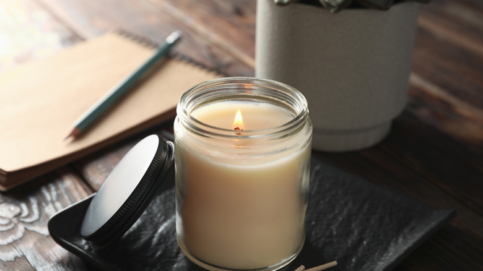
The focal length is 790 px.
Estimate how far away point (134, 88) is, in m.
0.62
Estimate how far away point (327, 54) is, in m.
0.50
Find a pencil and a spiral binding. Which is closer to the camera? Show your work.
Pencil: at (121, 87), depth ~ 60.4 cm
Spiral binding: at (171, 54), depth ~ 67.8 cm
Comparison: 60.4 < 67.8
Closer: pencil
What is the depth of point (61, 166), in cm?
52.4
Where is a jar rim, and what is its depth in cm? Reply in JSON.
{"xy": [248, 89], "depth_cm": 44.3}
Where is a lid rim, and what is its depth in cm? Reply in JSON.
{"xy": [134, 199], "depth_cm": 42.2}
